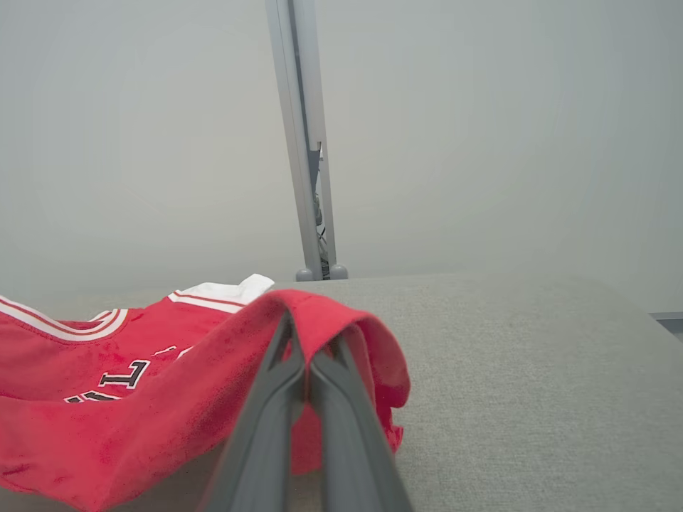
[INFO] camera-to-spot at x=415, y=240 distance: 0.738 m
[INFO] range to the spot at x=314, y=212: 0.721 m
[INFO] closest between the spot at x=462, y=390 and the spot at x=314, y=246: The spot at x=462, y=390
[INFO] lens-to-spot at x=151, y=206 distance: 0.692 m
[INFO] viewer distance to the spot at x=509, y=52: 0.575 m
